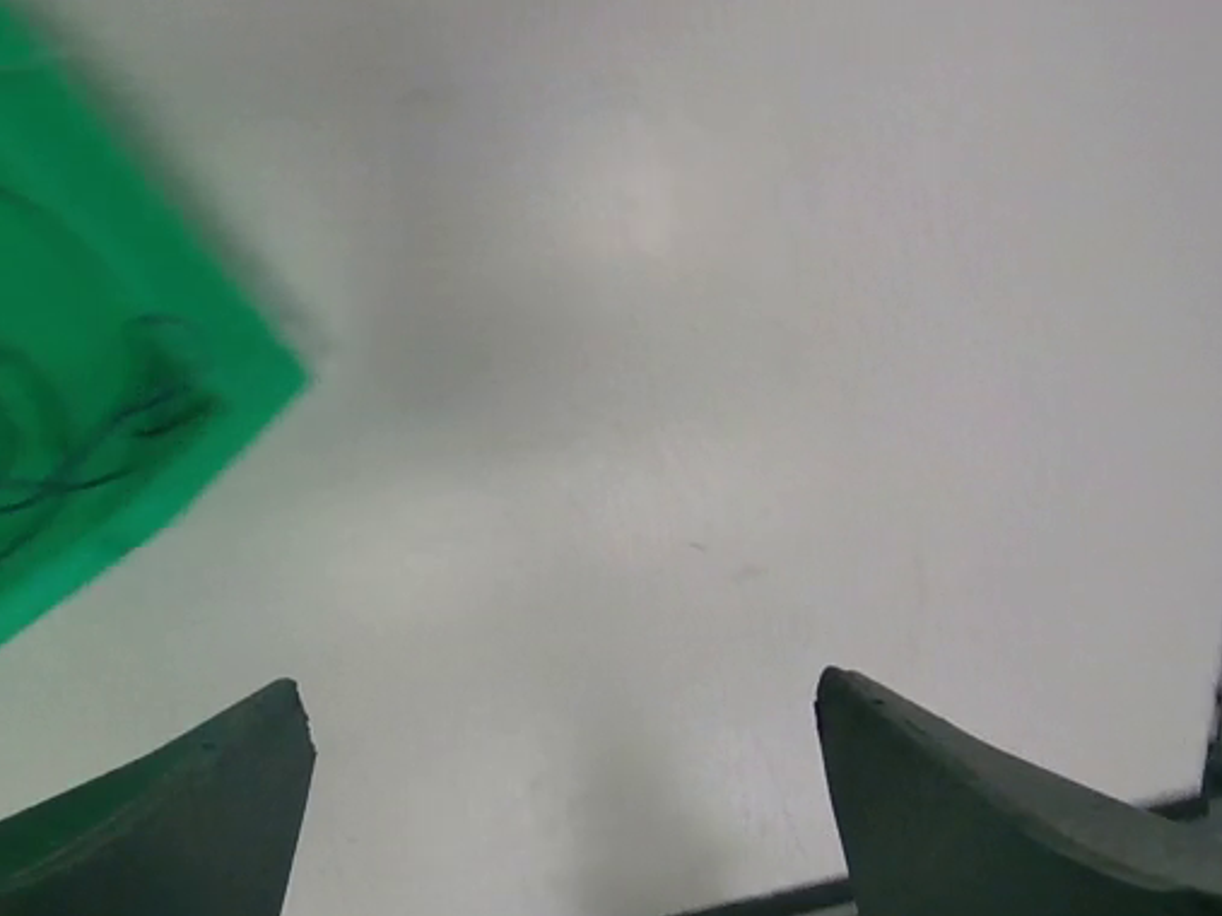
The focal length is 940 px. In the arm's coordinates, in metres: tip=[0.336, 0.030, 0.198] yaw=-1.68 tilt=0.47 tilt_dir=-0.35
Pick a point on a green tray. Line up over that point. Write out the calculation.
Green tray: at (34, 367)
Spot straight below the gripper: (504, 410)
Offset right in the picture: about -0.143 m
Offset up in the picture: about 0.021 m
Picture right, in the arm's axes = (cos(yaw), sin(yaw)) = (cos(-1.68), sin(-1.68)) = (-0.109, -0.994)
Picture up, in the arm's axes = (-sin(yaw), cos(yaw)) = (0.994, -0.109)
Move = offset right * picture right + offset up * picture up = -0.143 * (-0.109, -0.994) + 0.021 * (0.994, -0.109) = (0.036, 0.140) m
New position = tip + move = (0.336, 0.030) + (0.036, 0.140) = (0.372, 0.170) m
Distance to move = sqrt(0.036^2 + 0.140^2) = 0.145 m
Lined up to begin with (within 0.02 m)? 0.145 >= 0.02, so no
